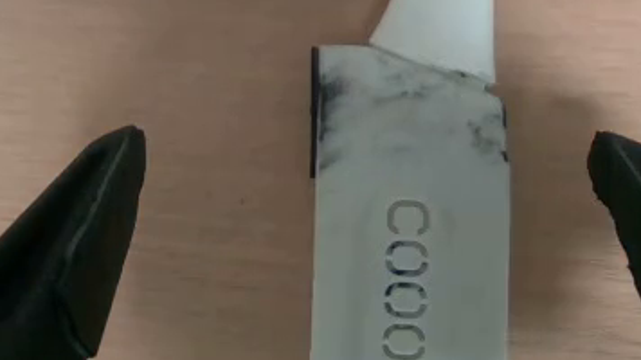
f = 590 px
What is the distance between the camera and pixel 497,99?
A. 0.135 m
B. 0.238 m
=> A.
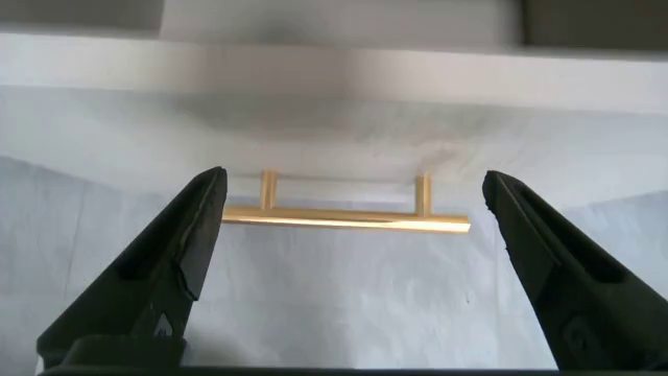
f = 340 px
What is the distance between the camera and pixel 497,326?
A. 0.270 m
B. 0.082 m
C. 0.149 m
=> A.
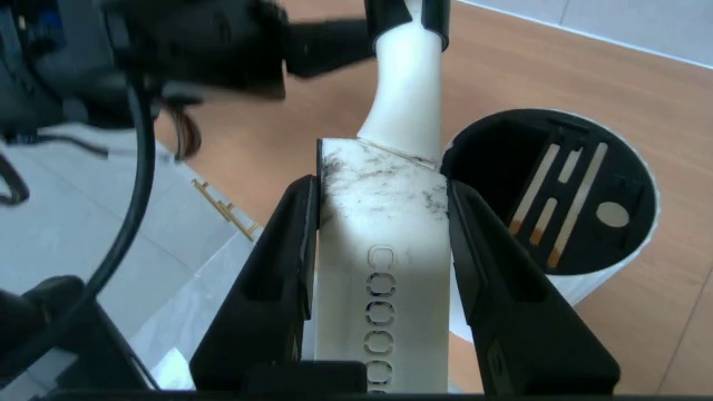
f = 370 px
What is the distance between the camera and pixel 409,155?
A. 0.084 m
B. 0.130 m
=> B.
